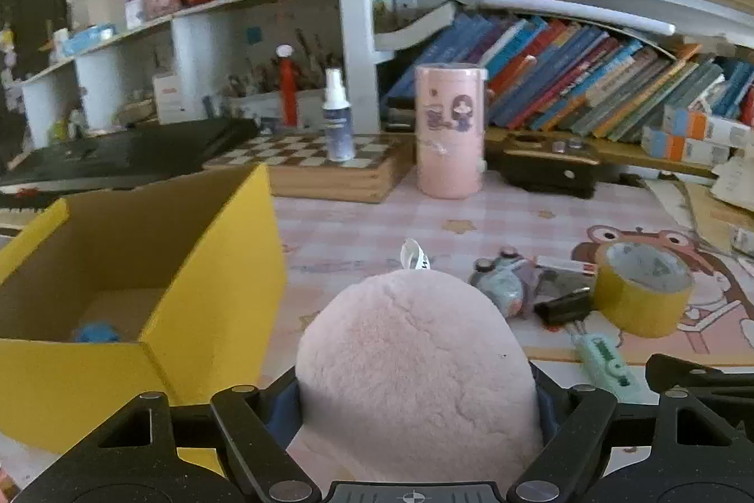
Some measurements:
Is the pink cup narrow enough relative to a 0.05 meters gripper opening?
=> No
With the pink cup as the goal, is the required motion of the yellow cardboard box @ (132, 259) to the left or to the right in the image?
=> Right
In the frame, is the yellow tape roll to the right or to the left of the pink cup?
=> Right
Judging by the image, which way, down or up, should the pink cup go to reach the yellow cardboard box @ (132, 259)?
=> Down
Taking the yellow tape roll as the reference, is the pink cup farther or closer from the camera's point of view?
=> Farther
If the pink cup were slid to the yellow tape roll, which way would it move in the image, down or up?
=> Down
